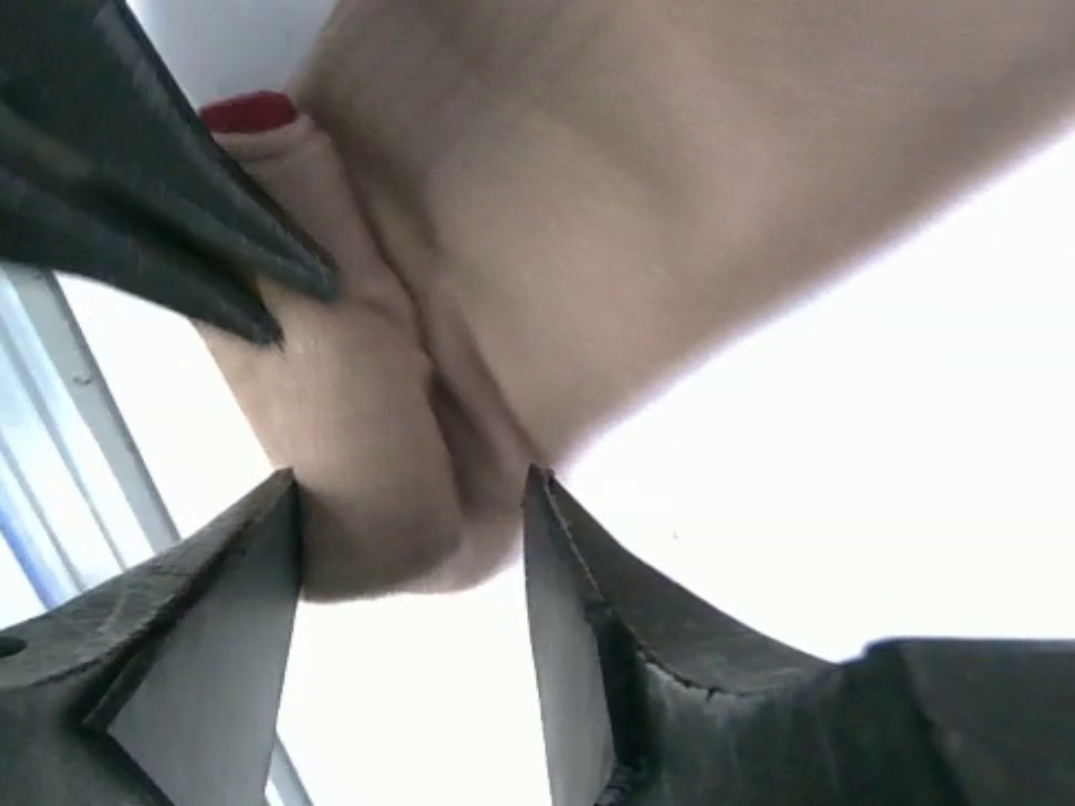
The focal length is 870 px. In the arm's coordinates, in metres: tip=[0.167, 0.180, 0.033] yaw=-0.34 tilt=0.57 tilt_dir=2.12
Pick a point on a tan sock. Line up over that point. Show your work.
Tan sock: pixel (630, 96)
Spot straight below the gripper: (412, 492)
Error right in the picture ≈ 0.026 m
Error up in the picture ≈ 0.065 m
Picture right, in the arm's axes = (cos(yaw), sin(yaw)) = (cos(-0.34), sin(-0.34)) = (0.943, -0.333)
Picture up, in the arm's axes = (-sin(yaw), cos(yaw)) = (0.333, 0.943)
Move = error right * picture right + error up * picture up = 0.026 * (0.943, -0.333) + 0.065 * (0.333, 0.943) = (0.046, 0.053) m
New position = tip + move = (0.167, 0.180) + (0.046, 0.053) = (0.213, 0.233) m
Distance to move = sqrt(0.046^2 + 0.053^2) = 0.070 m
Lined up before the move (within 0.02 m)? 0.070 >= 0.02, so no
